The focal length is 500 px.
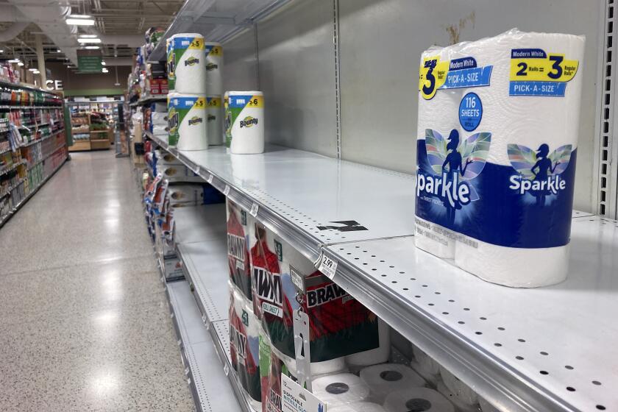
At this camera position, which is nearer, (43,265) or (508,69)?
(508,69)

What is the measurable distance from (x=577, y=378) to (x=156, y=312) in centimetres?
320

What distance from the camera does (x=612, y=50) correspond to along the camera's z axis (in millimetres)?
900

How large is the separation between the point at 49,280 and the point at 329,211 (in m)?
3.70

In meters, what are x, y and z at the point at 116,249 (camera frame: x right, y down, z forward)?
(-1.88, 0.42, 4.85)

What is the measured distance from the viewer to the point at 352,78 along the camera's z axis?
74.4 inches

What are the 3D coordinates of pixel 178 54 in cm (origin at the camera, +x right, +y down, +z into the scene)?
(-66, -76, 250)

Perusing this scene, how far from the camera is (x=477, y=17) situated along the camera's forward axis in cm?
121

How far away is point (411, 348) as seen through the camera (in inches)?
50.8

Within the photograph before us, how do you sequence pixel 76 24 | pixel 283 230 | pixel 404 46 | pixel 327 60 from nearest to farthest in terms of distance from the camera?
pixel 283 230 < pixel 404 46 < pixel 327 60 < pixel 76 24

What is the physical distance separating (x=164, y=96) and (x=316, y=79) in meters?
1.89

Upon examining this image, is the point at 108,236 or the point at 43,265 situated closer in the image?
the point at 43,265

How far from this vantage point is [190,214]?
3.42m

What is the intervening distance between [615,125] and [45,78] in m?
16.3

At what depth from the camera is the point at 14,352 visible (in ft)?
9.25

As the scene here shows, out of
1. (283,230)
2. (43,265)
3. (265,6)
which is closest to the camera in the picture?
(283,230)

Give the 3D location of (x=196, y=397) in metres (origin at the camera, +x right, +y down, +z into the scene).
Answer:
(-0.47, 0.80, 2.06)

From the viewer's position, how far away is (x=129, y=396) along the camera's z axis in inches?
92.5

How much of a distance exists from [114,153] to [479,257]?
17.0 meters

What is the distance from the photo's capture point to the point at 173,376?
252 centimetres

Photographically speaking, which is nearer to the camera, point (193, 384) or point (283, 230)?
point (283, 230)

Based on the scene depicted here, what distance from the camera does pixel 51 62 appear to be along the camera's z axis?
22.4 meters

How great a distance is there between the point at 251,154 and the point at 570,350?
1.91 meters
